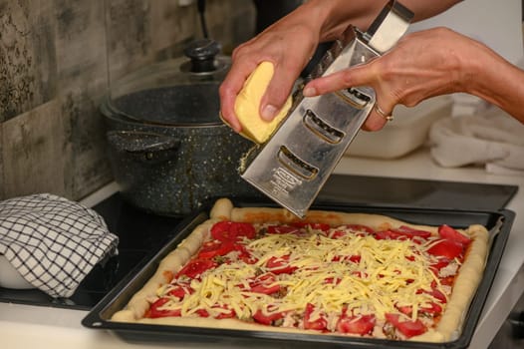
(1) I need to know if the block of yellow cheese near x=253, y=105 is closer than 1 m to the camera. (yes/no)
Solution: no
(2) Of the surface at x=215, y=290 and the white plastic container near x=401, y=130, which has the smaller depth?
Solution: the surface at x=215, y=290
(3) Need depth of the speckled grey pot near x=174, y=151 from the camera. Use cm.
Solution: 185.3 cm
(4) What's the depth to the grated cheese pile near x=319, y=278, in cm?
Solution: 163.0 cm
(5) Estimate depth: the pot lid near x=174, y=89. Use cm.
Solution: 198.8 cm
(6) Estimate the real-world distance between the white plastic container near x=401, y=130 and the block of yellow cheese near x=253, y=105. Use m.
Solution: 0.576 m
